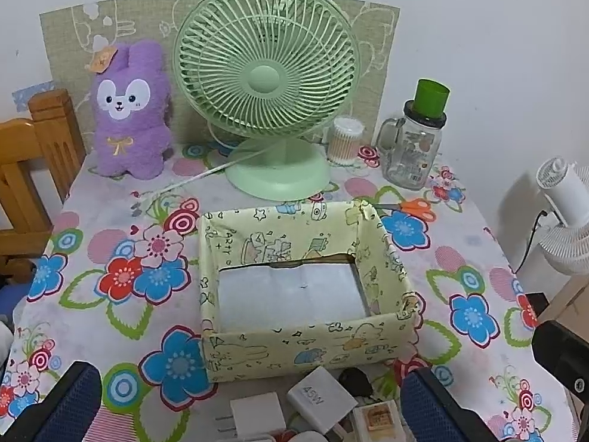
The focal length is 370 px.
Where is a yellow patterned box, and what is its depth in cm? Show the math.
Location: (297, 230)
Opposite edges: (296, 203), (315, 366)
Apparent span = √((315 − 296)² + (366 − 203)²) = 164 px
Physical span ≈ 17.4 cm
Distance from the camera = focal length × physical span / apparent span = 370 × 17.4 / 164 = 39.3 cm
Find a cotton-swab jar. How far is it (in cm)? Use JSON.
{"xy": [347, 130], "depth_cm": 57.2}
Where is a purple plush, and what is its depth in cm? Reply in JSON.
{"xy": [131, 92], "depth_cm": 49.8}
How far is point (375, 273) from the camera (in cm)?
38.9
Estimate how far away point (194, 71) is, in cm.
38.4
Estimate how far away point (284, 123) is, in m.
0.420
